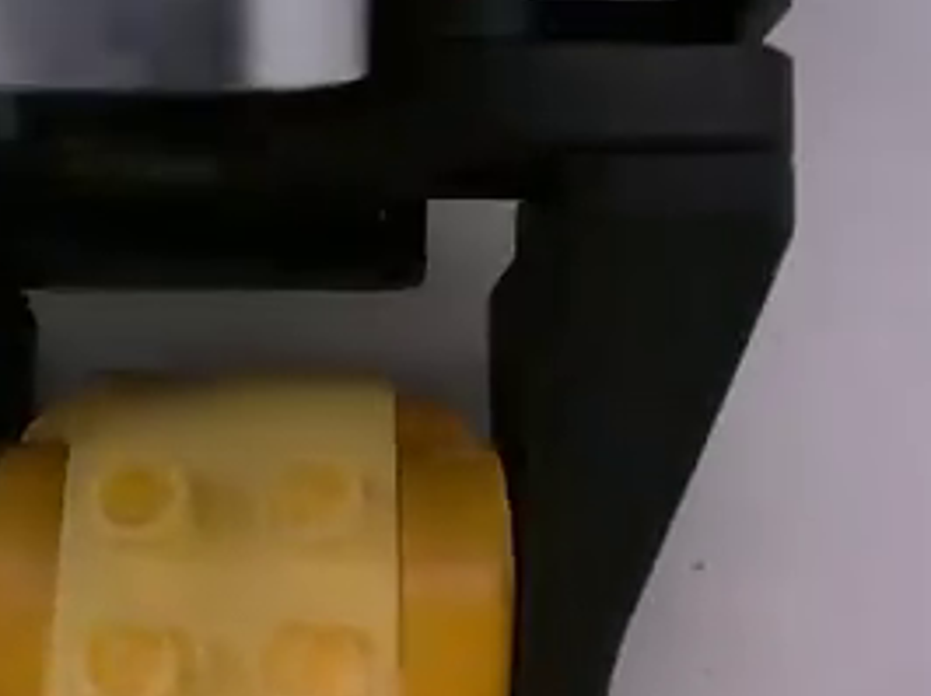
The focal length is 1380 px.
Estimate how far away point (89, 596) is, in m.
0.129
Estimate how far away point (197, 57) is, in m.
0.064
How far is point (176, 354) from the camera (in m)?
0.189
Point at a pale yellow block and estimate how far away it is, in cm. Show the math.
Pixel: (232, 508)
Edges: (57, 594), (397, 594)
Size in pixels = 397 - 57 = 340 px
True size: about 3.2 cm
Depth = focal length * true size / size in pixels = 1380 * 3.2 / 340 = 13.0 cm
